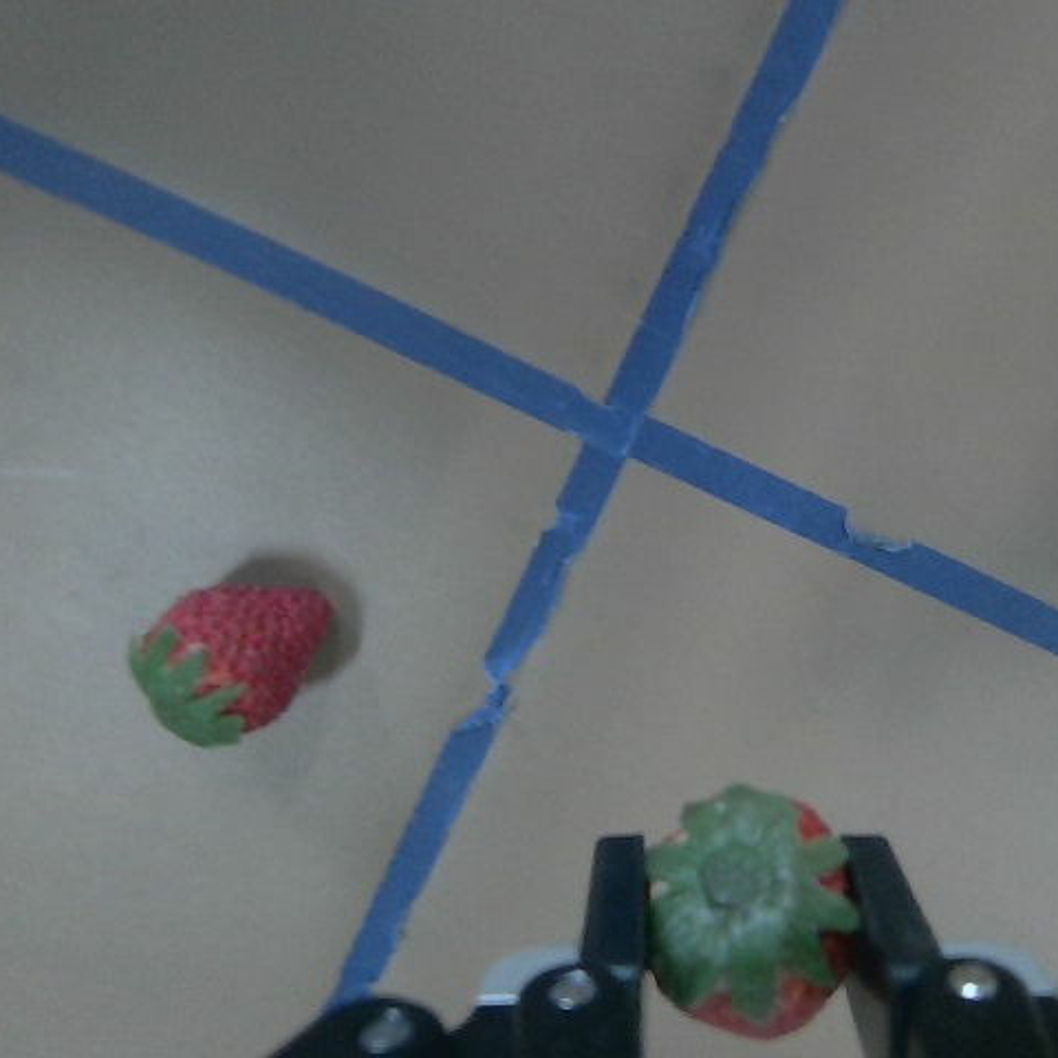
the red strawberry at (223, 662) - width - 3.8 cm
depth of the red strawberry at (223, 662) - 19.8 cm
